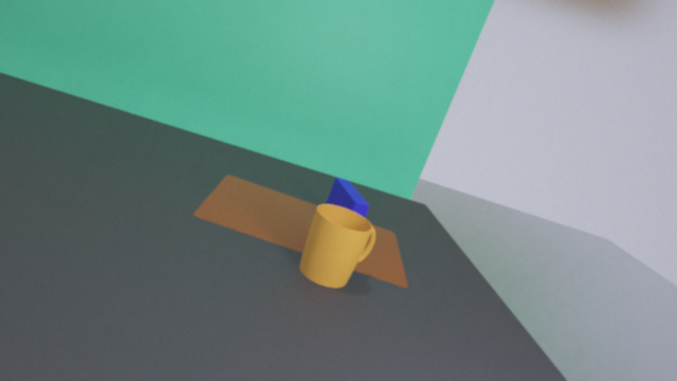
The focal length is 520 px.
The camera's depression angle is 16 degrees.
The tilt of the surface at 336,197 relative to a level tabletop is 90 degrees.
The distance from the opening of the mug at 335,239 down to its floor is 8.6 centimetres.
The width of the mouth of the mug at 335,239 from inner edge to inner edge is 7.9 centimetres.
